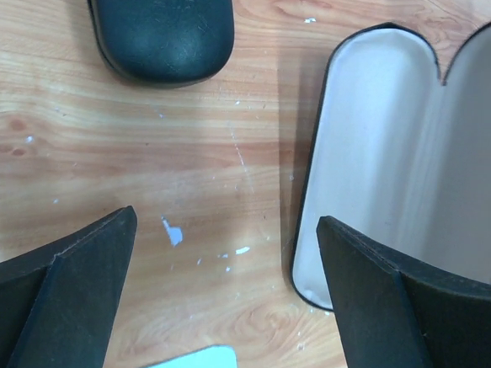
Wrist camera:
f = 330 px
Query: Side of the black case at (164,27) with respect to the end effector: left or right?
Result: left
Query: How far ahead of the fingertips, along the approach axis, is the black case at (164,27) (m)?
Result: 0.051 m
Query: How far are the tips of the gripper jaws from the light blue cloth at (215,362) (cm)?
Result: 8.5 cm
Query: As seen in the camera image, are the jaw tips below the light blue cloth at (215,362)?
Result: no
